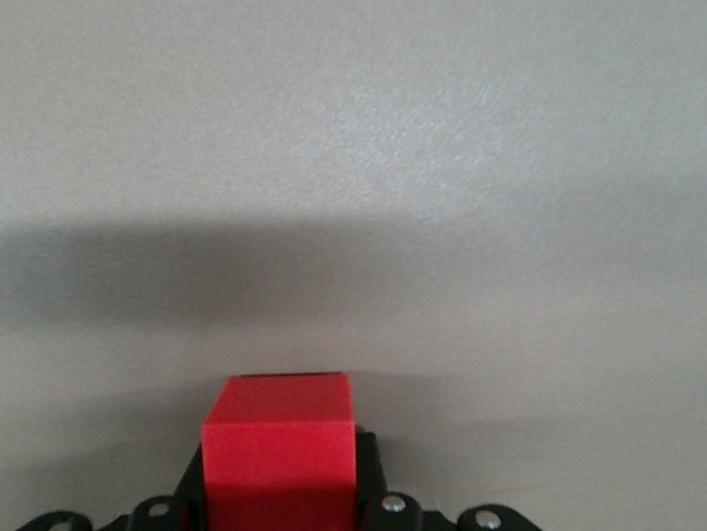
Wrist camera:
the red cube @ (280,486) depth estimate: 5 inches
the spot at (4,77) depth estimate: 5 inches
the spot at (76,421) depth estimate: 6 inches
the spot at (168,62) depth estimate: 6 inches
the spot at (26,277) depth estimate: 6 inches
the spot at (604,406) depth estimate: 6 inches
